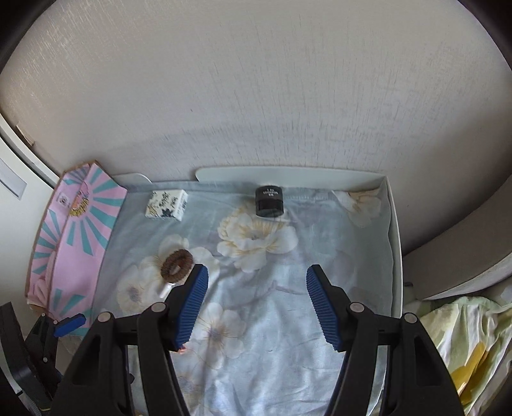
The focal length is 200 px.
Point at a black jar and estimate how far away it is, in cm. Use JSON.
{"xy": [269, 201], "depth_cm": 21.8}
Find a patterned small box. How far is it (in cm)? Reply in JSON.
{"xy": [166, 205], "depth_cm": 25.7}
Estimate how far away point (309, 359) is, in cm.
14.9
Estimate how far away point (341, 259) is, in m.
0.190
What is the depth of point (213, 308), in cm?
19.8
